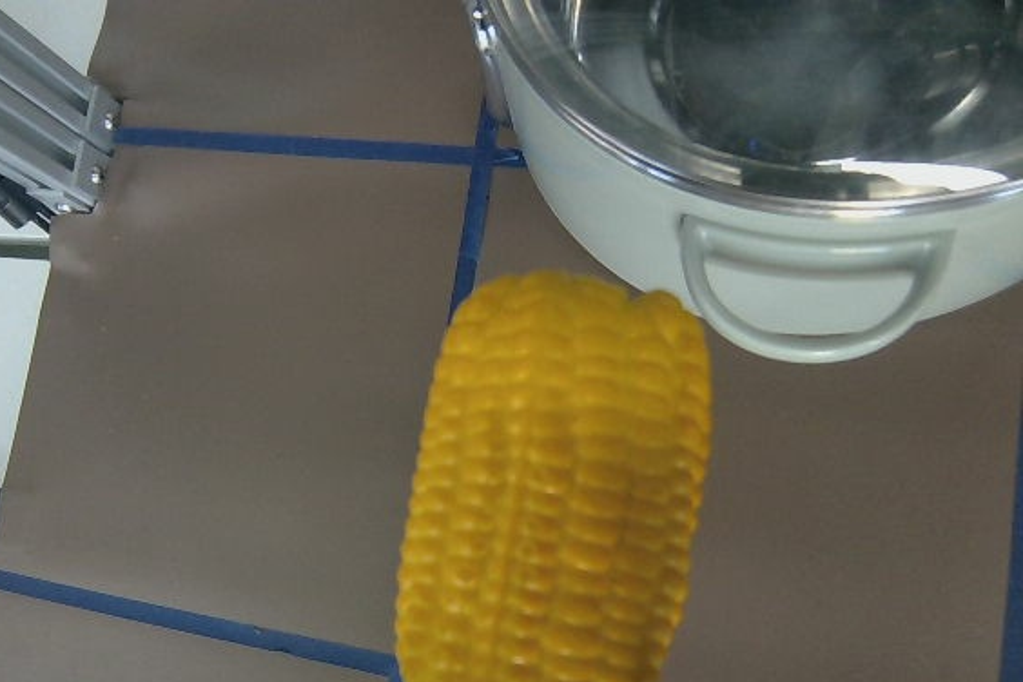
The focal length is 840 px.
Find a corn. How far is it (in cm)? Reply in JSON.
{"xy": [565, 445], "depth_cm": 13.5}
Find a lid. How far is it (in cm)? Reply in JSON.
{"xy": [788, 104], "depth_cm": 33.9}
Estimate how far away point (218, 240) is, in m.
0.438
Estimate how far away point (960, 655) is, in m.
0.321
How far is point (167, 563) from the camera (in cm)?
42.0
